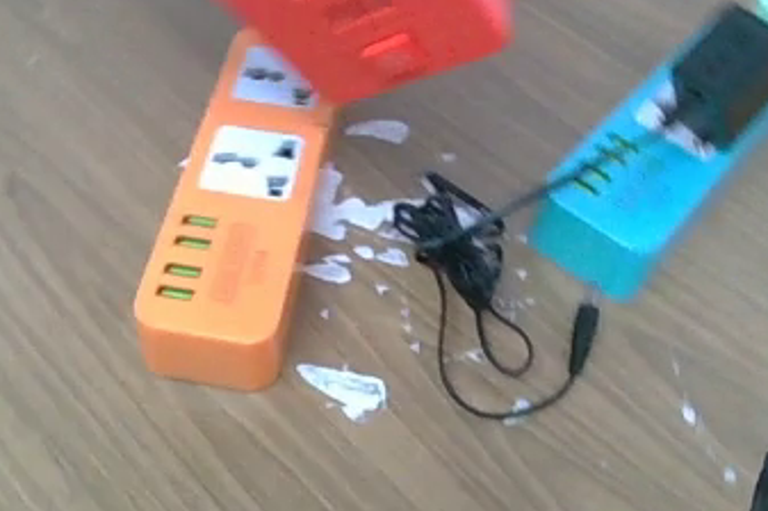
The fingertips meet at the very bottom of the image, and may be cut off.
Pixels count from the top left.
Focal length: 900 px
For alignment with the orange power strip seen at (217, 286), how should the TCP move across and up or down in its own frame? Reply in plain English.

In the tool frame, pointing the fingers straight at the orange power strip seen at (217, 286) calls for a shift of 4.2 centimeters to the left and 8.9 centimeters down.

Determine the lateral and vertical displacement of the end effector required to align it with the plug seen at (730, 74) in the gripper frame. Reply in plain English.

In gripper coordinates, pointing the fingers straight at the plug seen at (730, 74) calls for a shift of 13.7 centimeters to the right and 2.9 centimeters down.

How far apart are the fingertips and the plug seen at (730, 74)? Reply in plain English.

Close to 26.8 centimeters.

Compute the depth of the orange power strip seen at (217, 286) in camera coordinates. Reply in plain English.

The orange power strip seen at (217, 286) sits about 30.0 centimeters away.

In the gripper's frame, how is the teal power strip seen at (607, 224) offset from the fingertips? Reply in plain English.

Measured from the fingertips in the gripper frame, the teal power strip seen at (607, 224) lies 9.7 centimeters to the right, 8.3 centimeters down and 21.6 centimeters forward.

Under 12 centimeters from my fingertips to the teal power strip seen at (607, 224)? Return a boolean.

False

